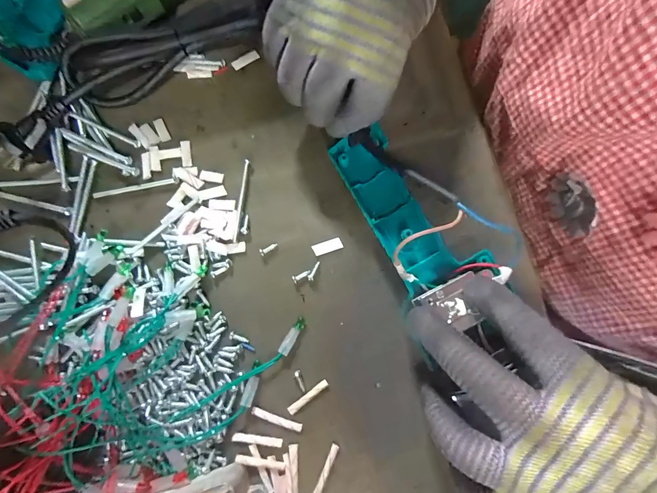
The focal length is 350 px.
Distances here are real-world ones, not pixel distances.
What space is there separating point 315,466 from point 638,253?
213mm

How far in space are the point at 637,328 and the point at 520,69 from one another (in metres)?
0.158

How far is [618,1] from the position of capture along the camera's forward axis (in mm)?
145

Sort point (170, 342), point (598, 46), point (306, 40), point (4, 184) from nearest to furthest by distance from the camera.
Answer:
point (598, 46) < point (306, 40) < point (170, 342) < point (4, 184)

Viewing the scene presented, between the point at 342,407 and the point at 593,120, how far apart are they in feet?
0.675

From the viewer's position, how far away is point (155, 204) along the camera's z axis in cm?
25.0

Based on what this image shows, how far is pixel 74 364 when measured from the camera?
22.2 centimetres

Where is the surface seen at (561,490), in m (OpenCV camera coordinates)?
(0.097, 0.102, 0.144)

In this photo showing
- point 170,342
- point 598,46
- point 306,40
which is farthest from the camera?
point 170,342

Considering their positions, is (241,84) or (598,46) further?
(241,84)

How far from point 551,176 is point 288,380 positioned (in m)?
0.205

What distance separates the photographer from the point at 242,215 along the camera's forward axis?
0.803ft

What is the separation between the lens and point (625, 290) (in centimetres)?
18.7

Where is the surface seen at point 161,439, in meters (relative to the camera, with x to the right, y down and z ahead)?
(-0.101, 0.116, 0.209)

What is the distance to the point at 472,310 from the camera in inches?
7.68

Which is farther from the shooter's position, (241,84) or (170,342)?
(241,84)

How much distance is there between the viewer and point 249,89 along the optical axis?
0.882ft

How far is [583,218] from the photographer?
0.626 ft

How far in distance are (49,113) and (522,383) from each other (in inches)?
12.88

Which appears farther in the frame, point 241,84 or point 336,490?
point 241,84

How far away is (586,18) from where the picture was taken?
0.522 ft

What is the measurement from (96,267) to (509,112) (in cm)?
28.1

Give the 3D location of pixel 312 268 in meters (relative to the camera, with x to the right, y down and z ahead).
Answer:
(-0.011, 0.015, 0.236)
